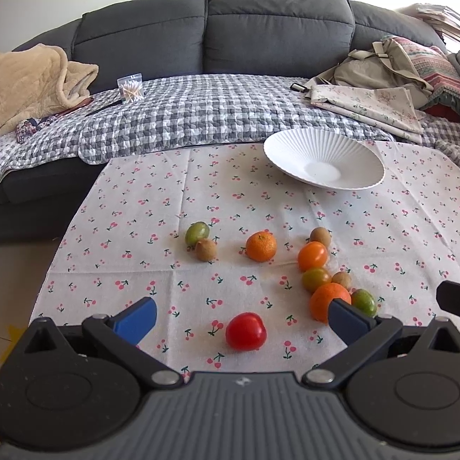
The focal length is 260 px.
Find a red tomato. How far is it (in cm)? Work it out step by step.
Pixel: (246, 332)
Opposite edges: (242, 312), (248, 351)
Size in the image = √((248 - 242)² + (351 - 312)²) = 39 px
Actual size ≈ 3.7 cm
Distance from the camera = focal length × actual size / size in the image = 260 × 3.7 / 39 = 24.7 cm
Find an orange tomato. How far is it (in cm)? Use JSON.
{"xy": [312, 256], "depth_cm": 29.2}
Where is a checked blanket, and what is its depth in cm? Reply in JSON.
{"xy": [193, 109], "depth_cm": 53.1}
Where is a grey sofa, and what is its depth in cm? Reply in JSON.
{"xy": [274, 32], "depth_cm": 76.6}
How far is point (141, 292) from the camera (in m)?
0.288
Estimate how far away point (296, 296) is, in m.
0.283
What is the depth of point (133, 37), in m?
0.764
